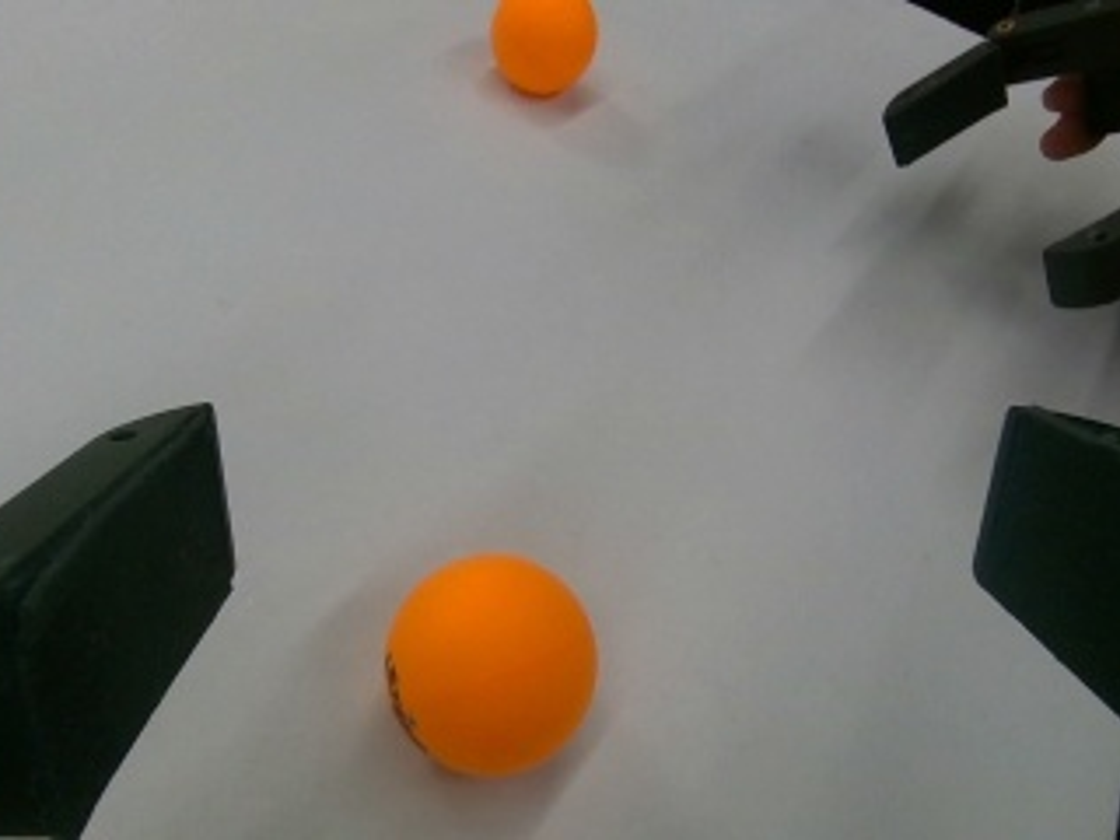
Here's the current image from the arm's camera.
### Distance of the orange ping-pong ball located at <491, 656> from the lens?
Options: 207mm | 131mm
131mm

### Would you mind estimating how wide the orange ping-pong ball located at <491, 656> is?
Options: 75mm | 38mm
38mm

